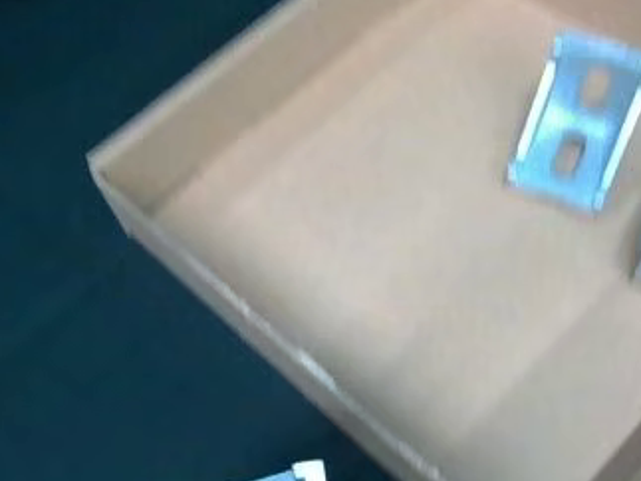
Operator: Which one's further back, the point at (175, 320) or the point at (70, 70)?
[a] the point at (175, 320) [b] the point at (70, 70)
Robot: b
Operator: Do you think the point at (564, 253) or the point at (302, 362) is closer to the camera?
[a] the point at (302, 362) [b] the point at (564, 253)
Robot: a
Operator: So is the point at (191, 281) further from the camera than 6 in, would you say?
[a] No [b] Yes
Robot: b
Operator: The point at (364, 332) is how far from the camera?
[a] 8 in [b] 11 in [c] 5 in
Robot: b
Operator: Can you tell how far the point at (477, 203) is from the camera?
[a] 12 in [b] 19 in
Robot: a
